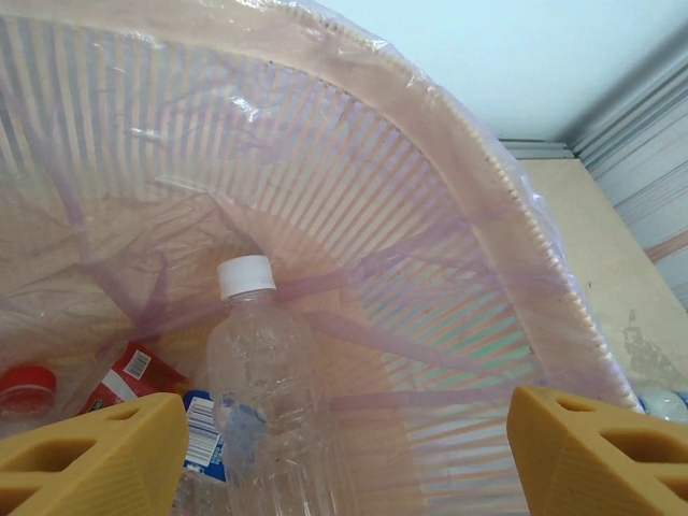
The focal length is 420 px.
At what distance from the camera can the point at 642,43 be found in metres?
0.734

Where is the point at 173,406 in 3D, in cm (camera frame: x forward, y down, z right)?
(8.9, 3.2, -3.5)

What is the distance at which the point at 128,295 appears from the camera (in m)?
0.261

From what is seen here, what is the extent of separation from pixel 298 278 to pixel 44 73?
0.160 m

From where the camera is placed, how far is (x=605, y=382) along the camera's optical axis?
119mm

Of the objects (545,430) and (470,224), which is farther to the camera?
(470,224)

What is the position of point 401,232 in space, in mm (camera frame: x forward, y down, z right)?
(183, -10, 27)

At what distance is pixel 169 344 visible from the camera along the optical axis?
0.329m

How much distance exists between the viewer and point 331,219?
0.692 feet

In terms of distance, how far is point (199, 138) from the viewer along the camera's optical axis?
0.170 metres

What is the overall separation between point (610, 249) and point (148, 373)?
0.760 meters

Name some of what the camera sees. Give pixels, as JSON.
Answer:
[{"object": "clear bottle", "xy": [263, 367]}]

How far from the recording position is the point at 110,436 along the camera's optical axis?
0.233 ft

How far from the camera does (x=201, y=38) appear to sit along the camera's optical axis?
0.445 feet

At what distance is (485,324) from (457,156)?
0.063 meters

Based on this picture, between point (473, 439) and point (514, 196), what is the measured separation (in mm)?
98

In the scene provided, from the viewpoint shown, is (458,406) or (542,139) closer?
(458,406)

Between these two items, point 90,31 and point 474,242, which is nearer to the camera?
point 90,31
